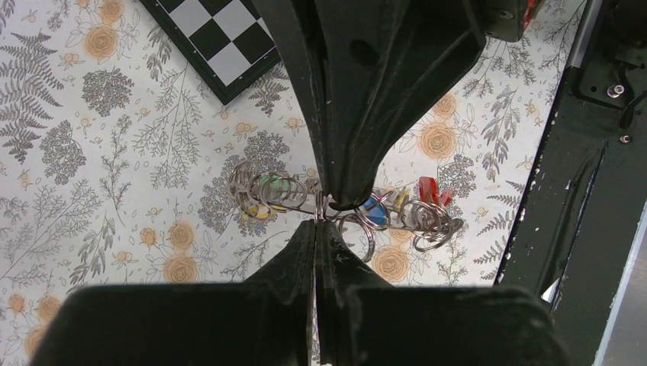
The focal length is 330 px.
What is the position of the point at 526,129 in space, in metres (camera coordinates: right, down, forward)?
(0.226, -0.064, 0.364)

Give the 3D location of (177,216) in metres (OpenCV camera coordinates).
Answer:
(-0.170, 0.034, 0.375)

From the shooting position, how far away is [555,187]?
35.9cm

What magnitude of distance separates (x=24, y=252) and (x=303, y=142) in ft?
1.155

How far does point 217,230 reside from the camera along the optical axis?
37.3 centimetres

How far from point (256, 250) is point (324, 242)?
0.904 feet

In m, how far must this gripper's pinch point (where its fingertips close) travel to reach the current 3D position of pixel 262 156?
0.241

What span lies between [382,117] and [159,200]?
34.2 cm

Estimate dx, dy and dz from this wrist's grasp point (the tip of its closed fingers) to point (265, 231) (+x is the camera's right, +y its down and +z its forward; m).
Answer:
(-0.065, 0.032, 0.221)

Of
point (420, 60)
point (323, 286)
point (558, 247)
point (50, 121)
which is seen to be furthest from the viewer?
point (50, 121)

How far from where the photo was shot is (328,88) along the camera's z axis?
0.315 feet

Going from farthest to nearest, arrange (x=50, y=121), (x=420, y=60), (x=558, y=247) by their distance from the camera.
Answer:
(x=50, y=121)
(x=558, y=247)
(x=420, y=60)

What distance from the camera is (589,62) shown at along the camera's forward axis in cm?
35.4

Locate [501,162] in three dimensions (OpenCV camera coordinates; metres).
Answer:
(0.197, -0.027, 0.364)

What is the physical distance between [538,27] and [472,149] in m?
0.159

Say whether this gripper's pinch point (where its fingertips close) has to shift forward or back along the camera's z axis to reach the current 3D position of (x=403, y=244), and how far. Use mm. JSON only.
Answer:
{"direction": "forward", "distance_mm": 215}

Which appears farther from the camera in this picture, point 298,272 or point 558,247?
point 558,247

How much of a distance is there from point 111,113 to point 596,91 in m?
0.550

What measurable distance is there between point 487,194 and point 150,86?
1.335 feet

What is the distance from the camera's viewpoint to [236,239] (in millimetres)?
372

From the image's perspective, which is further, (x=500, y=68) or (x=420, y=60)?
(x=500, y=68)

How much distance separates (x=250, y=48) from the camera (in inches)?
14.13

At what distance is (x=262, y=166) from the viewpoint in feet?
1.228

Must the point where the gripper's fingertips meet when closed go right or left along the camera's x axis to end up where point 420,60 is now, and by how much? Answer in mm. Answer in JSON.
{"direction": "right", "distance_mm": 32}

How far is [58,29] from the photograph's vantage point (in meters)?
0.390

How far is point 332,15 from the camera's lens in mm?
72

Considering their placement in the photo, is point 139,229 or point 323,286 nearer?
point 323,286
